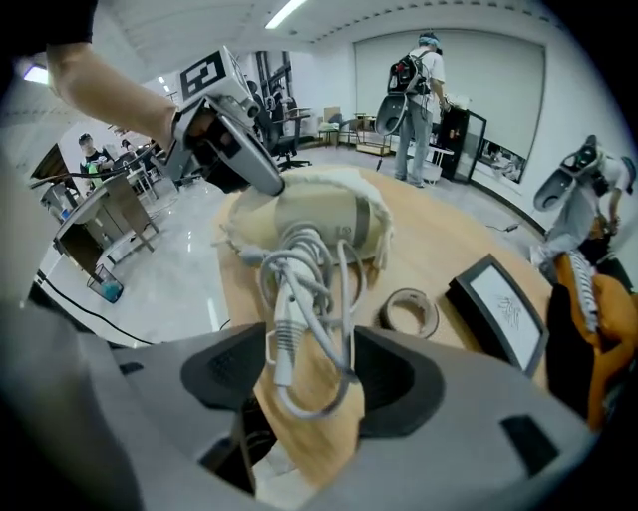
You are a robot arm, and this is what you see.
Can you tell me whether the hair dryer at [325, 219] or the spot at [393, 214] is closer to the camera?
the hair dryer at [325, 219]
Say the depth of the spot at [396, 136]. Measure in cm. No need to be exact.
217 cm
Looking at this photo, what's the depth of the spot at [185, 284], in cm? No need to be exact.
79 cm
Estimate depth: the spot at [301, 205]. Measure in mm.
179 mm
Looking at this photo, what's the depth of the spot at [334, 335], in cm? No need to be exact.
13 cm
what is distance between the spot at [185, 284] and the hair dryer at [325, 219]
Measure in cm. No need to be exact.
104 cm
